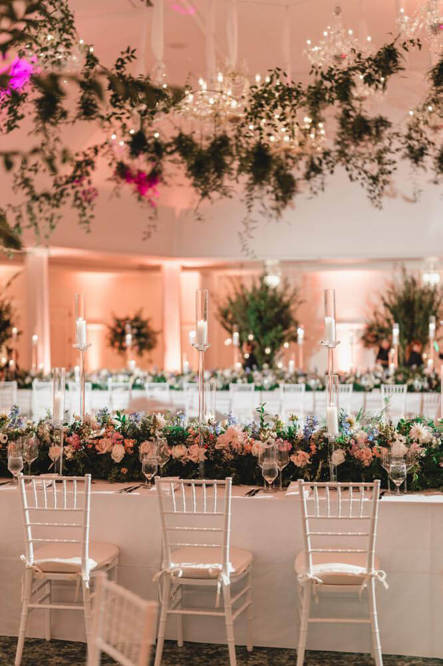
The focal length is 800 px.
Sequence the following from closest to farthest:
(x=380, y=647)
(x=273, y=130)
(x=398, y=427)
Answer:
(x=380, y=647) < (x=398, y=427) < (x=273, y=130)

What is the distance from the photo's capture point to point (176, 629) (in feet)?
14.4

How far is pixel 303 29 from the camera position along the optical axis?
32.4 feet

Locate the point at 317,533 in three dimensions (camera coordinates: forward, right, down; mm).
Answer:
(3689, 445, 925)

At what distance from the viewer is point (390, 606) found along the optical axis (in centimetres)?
413

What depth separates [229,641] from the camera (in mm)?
3752

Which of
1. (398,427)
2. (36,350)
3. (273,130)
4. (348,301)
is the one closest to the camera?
(398,427)

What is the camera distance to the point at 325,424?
495 cm

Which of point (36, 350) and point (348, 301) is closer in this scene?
point (36, 350)

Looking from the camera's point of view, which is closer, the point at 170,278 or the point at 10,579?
the point at 10,579

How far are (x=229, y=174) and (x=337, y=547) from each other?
25.9 feet

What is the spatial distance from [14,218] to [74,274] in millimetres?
6001

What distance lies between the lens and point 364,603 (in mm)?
4211

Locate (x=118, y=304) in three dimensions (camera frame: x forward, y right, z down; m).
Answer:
(17.36, -2.25, -0.62)

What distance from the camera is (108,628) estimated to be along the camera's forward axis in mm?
2107

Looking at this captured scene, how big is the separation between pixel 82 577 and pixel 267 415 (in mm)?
1661

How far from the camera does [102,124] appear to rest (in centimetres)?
1048

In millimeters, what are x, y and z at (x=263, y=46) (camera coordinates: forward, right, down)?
(10344, 539, -3706)

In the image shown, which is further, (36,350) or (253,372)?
(36,350)

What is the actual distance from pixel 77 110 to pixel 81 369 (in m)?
5.97

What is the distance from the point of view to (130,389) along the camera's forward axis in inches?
397

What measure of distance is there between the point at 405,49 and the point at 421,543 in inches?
243

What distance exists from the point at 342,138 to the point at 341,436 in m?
6.86
